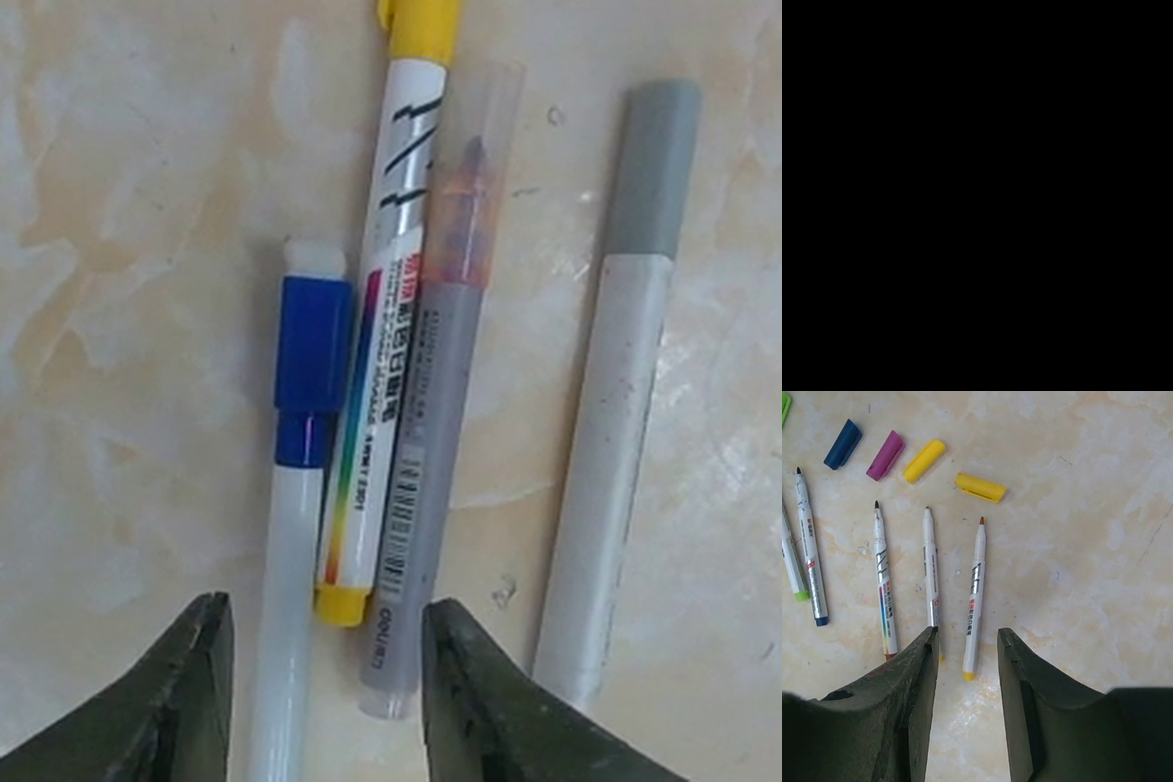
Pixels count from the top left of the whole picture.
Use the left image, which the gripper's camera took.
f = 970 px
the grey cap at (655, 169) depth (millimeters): 169
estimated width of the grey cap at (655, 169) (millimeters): 13
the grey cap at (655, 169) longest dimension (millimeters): 30
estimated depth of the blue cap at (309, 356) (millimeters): 166
